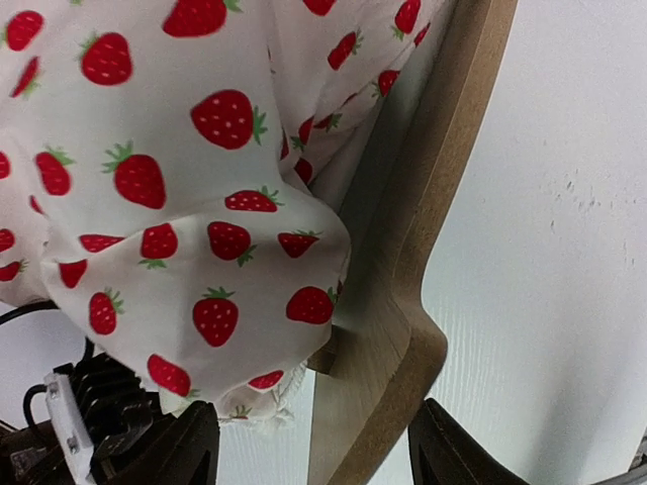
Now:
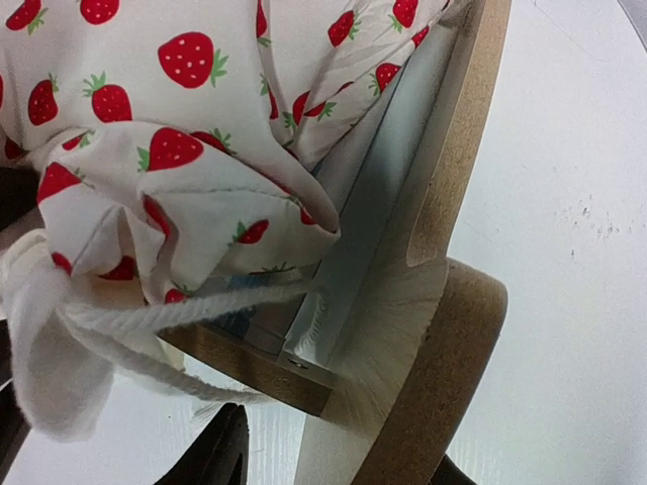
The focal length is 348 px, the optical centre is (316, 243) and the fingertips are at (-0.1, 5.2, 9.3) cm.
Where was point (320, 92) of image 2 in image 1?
[327, 109]
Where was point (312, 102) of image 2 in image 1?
[319, 119]
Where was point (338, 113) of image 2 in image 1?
[343, 123]
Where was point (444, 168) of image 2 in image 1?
[429, 197]
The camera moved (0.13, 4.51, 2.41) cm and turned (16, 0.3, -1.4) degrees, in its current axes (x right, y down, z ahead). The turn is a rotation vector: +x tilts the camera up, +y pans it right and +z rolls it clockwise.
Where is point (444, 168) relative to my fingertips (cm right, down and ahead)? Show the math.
Match in image 1: (429, 197)
Lens distortion: small
With the camera's turn undone = (429, 197) rotated by (-16, -0.3, 1.4) degrees = (427, 298)
Parallax in y = 298 - 168 = 130 px
Pixels from centre = 298 - 243 = 55 px
Depth = (focal length * move down - pixels from centre * move ahead) / parallax = (348 * 4.51 - 55 * 2.41) / 130 = (1569.48 - 132.55) / 130 = 1436.93 / 130 = 11.1 cm
Right of the camera: about 4.4 cm
Down from the camera: about -2.6 cm
Offset = (right, down, depth) - fingertips = (4.4, -2.6, 11.1) - (-0.1, 5.2, 9.3) = (4.5, -7.8, 1.8) cm
Between the fingers? no
